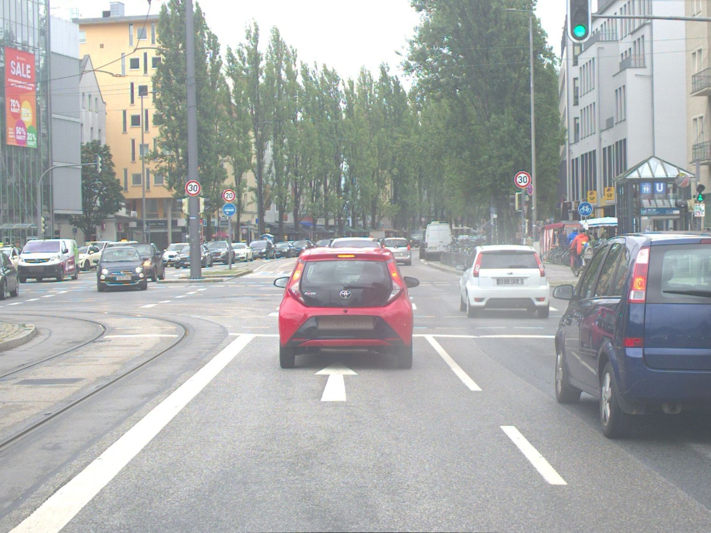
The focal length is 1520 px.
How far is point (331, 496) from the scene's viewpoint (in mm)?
9052

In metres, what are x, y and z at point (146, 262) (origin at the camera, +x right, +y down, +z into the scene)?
(-6.98, -0.12, 50.96)

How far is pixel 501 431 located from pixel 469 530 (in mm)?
4175

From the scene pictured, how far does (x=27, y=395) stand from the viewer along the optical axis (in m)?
15.1

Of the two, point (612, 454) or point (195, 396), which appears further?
point (195, 396)

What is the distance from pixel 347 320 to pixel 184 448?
6532mm

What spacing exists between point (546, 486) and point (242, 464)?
2223 mm

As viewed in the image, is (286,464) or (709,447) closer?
(286,464)

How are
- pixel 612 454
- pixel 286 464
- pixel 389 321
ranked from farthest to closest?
1. pixel 389 321
2. pixel 612 454
3. pixel 286 464

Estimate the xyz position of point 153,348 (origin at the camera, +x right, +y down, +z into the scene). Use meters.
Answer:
(-2.86, 1.15, 21.62)

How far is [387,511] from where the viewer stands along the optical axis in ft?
28.2

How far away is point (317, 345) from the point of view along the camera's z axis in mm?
17277

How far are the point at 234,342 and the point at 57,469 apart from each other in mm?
12305

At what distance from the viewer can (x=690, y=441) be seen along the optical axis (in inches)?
462

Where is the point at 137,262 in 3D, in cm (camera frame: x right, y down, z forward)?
(-727, -12, 5071)

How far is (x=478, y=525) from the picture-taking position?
26.9 ft

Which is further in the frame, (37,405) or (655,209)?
(655,209)

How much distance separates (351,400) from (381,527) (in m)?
6.44

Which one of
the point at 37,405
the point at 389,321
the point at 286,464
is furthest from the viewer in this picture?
the point at 389,321

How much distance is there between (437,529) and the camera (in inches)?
317

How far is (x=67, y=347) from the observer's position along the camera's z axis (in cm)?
2223

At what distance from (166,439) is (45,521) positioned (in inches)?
136

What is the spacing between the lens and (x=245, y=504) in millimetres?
8860
